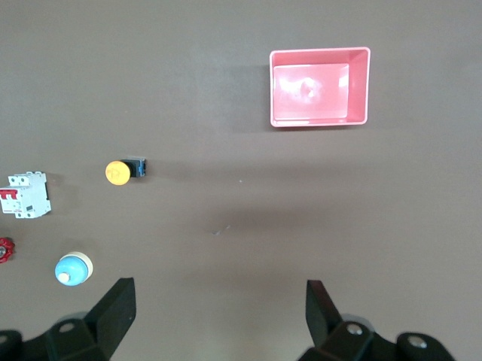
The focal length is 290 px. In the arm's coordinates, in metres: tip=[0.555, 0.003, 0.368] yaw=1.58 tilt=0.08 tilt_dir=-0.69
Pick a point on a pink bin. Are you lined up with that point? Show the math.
Pink bin: pixel (318, 84)
Where the gripper would land: (245, 178)
Gap right in the image ≈ 0.126 m
Gap up in the image ≈ 0.161 m
Image right, in the arm's axes = (cos(yaw), sin(yaw)) = (cos(1.58), sin(1.58)) = (-0.009, 1.000)
Image up, in the arm's axes = (-sin(yaw), cos(yaw)) = (-1.000, -0.009)
Move = gap right × image right + gap up × image up = 0.126 × (-0.009, 1.000) + 0.161 × (-1.000, -0.009) = (-0.162, 0.125) m
New position = tip + move = (0.555, 0.003) + (-0.162, 0.125) = (0.393, 0.128) m
Length of the move = √((-0.162)² + 0.125²) = 0.205 m
Lined up (within 0.02 m)? 0.205 ≥ 0.02, so no
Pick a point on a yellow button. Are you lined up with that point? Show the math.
Yellow button: pixel (117, 172)
Where the gripper would land: (245, 178)
Gap right in the image ≈ -0.199 m
Gap up in the image ≈ 0.024 m
Image right, in the arm's axes = (cos(yaw), sin(yaw)) = (cos(1.58), sin(1.58)) = (-0.009, 1.000)
Image up, in the arm's axes = (-sin(yaw), cos(yaw)) = (-1.000, -0.009)
Move = gap right × image right + gap up × image up = -0.199 × (-0.009, 1.000) + 0.024 × (-1.000, -0.009) = (-0.022, -0.199) m
New position = tip + move = (0.555, 0.003) + (-0.022, -0.199) = (0.533, -0.196) m
Length of the move = √((-0.022)² + (-0.199)²) = 0.200 m
Lined up (within 0.02 m)? 0.200 ≥ 0.02, so no
